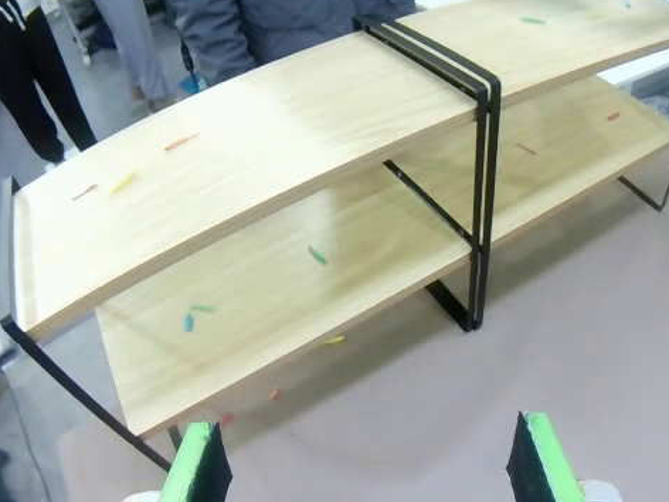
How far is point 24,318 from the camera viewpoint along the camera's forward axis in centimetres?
33.1

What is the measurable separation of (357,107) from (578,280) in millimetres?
439

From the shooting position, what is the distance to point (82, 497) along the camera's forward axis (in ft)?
1.907

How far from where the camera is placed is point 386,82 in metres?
0.449

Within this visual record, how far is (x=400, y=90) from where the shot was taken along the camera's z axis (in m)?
0.437

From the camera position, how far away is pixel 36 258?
0.377 metres

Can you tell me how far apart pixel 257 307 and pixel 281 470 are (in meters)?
0.204

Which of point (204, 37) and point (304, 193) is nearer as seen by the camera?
point (304, 193)

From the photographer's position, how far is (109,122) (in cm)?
285.6

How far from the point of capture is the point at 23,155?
287.8 cm

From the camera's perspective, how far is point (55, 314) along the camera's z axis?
33.3cm

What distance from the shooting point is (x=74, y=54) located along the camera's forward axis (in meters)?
3.853

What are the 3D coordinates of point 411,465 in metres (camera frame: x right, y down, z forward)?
(0.088, 0.246, 0.551)

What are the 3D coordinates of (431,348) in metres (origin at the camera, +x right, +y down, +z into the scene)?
(0.125, 0.125, 0.649)

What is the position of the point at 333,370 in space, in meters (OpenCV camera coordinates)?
(-0.002, 0.154, 0.651)

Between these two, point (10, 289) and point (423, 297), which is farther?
point (423, 297)

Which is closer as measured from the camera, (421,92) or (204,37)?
(421,92)

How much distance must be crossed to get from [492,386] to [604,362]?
0.509 ft

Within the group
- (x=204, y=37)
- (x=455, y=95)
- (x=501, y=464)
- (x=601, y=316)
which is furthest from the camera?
(x=204, y=37)

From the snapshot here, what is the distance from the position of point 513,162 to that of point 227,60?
0.475 m

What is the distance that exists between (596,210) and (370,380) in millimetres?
456

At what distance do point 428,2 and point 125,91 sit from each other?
247.0cm

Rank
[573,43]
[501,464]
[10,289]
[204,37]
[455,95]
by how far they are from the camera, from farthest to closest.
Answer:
[204,37]
[501,464]
[573,43]
[455,95]
[10,289]
